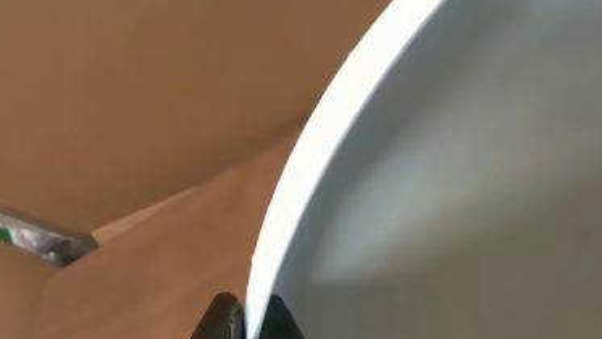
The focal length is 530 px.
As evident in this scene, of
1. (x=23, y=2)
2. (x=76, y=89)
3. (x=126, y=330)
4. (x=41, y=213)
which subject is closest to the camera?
(x=23, y=2)

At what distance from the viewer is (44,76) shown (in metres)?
0.60

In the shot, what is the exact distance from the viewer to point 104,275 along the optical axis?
32.77 inches

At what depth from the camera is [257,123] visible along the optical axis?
2.307 ft

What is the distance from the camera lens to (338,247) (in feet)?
0.34

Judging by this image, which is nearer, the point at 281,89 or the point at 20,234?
the point at 281,89

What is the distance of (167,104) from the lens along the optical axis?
2.164ft

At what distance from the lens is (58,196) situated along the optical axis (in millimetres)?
821

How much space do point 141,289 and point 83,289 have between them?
0.562ft

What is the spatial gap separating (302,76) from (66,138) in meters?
0.34

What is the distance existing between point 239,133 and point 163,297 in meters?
0.25

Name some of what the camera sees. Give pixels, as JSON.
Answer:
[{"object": "pale blue plate", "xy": [536, 150]}]

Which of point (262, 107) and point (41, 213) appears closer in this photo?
point (262, 107)

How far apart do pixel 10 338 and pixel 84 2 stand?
2.046ft

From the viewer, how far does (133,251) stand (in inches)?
32.07

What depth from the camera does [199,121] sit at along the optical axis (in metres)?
0.69

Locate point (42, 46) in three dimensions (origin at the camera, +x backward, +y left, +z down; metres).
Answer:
(-0.561, 0.294, -0.140)

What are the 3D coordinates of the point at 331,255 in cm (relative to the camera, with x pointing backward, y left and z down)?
(-10.5, -0.6, 1.7)
